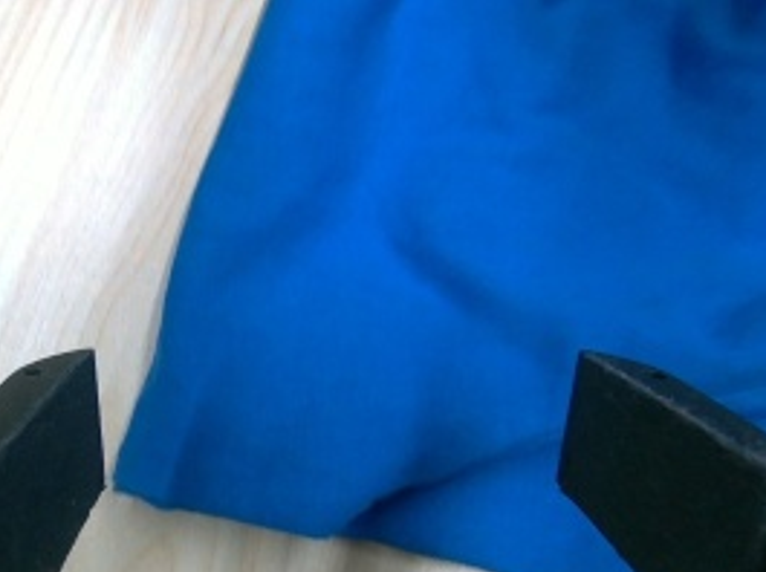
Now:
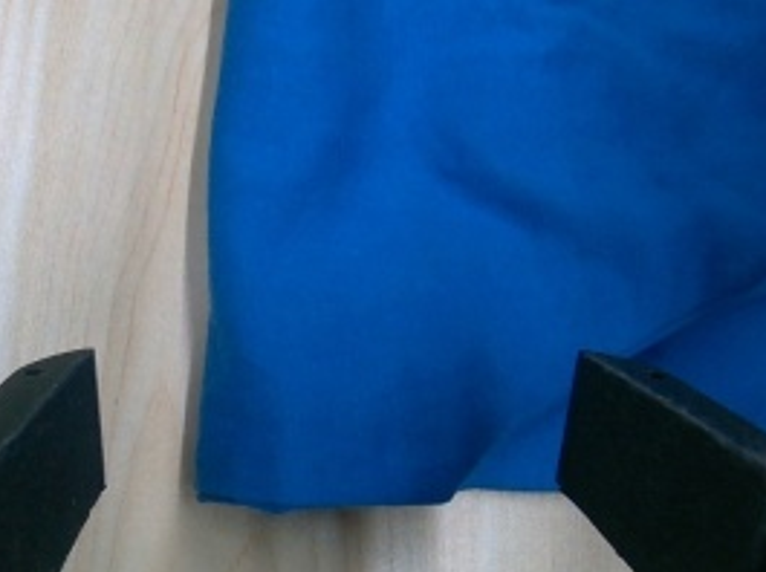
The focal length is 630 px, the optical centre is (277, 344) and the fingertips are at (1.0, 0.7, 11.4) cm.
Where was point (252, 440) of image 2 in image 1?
[160, 444]
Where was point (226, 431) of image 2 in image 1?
[144, 433]
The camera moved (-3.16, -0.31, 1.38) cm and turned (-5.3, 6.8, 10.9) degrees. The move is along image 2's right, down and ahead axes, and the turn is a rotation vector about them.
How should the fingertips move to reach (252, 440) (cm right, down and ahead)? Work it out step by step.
Match in image 1: (160, 444)
Lens distortion: small
With the camera's turn undone = (160, 444) rotated by (5.3, -6.8, -10.9) degrees = (99, 415)
Disparity in x = 99 - 252 = -153 px
Pixels from centre = 99 - 277 = -178 px
Depth = (focal length · move right - pixels from centre · move ahead) / disparity = (630 · (-3.16) - (-178) · 1.38) / (-153) = (-1990.8 - (-245.64)) / (-153) = -1745.16 / (-153) = 11.4 cm
Right of the camera = (x - centre x) · depth / focal length = (252 - 277) · 11.4 / 630 = -0.5 cm
Down from the camera = (y - centre y) · depth / focal length = (440 - 344) · 11.4 / 630 = 1.7 cm
From the fingertips = (right, down, depth) - fingertips = (-0.5, 1.7, 11.4) - (1.0, 0.7, 11.4) = (-1.5, 1.0, 0.0) cm
Is that point where the fingertips would close? yes
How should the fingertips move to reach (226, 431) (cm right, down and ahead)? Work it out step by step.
Match in image 1: (144, 433)
Lens distortion: small
With the camera's turn undone = (144, 433) rotated by (5.3, -6.8, -10.9) degrees = (80, 407)
Disparity in x = 80 - 226 = -146 px
Pixels from centre = 80 - 277 = -197 px
Depth = (focal length · move right - pixels from centre · move ahead) / disparity = (630 · (-3.16) - (-197) · 1.38) / (-146) = (-1990.8 - (-271.86)) / (-146) = -1718.94 / (-146) = 11.8 cm
Right of the camera = (x - centre x) · depth / focal length = (226 - 277) · 11.8 / 630 = -1.0 cm
Down from the camera = (y - centre y) · depth / focal length = (431 - 344) · 11.8 / 630 = 1.6 cm
From the fingertips = (right, down, depth) - fingertips = (-1.0, 1.6, 11.8) - (1.0, 0.7, 11.4) = (-2.0, 0.9, 0.4) cm
Is that point where the fingertips would close? yes
